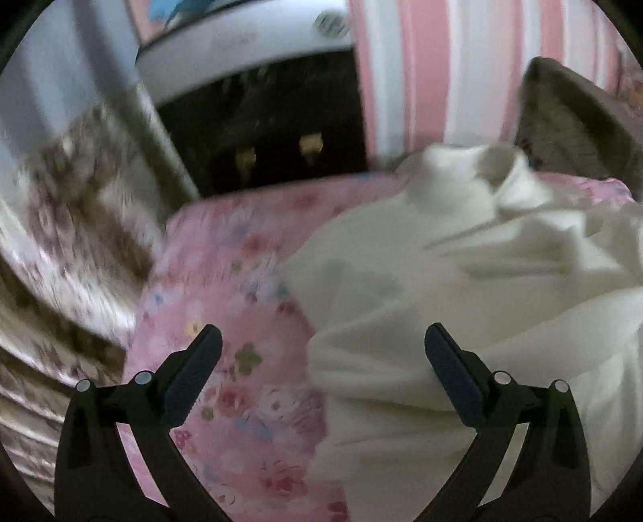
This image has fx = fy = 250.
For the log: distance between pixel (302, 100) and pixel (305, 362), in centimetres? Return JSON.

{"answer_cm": 37.0}

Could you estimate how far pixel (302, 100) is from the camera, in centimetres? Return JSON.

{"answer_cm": 34.1}

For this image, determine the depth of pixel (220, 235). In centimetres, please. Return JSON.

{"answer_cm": 30.1}

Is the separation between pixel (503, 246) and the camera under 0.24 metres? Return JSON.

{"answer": true}

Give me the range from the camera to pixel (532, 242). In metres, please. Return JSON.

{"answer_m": 0.169}

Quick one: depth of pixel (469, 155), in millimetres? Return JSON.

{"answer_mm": 272}

